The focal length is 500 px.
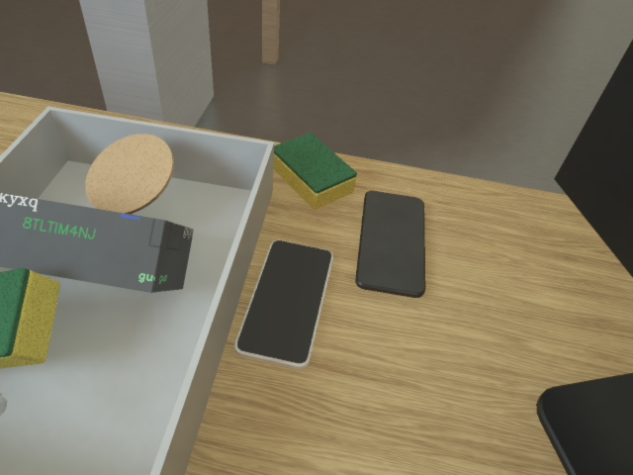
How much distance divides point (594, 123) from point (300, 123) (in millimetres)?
1839

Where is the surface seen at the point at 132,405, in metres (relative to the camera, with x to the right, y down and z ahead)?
(-0.152, 0.138, 0.412)

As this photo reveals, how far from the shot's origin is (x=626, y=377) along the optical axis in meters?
0.462

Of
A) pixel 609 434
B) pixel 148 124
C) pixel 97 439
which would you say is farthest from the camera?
pixel 148 124

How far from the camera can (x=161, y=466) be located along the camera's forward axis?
1.030ft

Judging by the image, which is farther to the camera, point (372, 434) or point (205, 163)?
point (205, 163)

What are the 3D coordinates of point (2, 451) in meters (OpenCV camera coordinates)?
(-0.239, 0.163, 0.379)

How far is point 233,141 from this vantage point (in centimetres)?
55.4

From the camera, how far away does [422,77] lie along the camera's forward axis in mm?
2588

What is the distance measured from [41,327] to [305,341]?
0.716 ft

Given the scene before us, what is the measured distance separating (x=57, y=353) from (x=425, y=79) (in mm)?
2458

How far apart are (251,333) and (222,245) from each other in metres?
0.119

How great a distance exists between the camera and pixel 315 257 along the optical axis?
532mm

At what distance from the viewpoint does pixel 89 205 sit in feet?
1.848

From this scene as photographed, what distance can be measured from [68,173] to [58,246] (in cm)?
21.8

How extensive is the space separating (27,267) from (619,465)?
51.2 centimetres

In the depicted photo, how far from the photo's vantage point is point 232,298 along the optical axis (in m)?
0.461

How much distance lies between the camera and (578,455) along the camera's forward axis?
408 mm

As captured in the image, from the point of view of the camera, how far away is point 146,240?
412mm

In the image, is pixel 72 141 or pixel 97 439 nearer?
pixel 97 439

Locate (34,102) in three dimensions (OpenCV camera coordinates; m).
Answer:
(-0.392, -0.188, 0.693)

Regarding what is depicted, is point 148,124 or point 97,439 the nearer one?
point 97,439

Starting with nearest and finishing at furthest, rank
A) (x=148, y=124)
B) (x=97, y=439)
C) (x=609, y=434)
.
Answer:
(x=97, y=439), (x=609, y=434), (x=148, y=124)
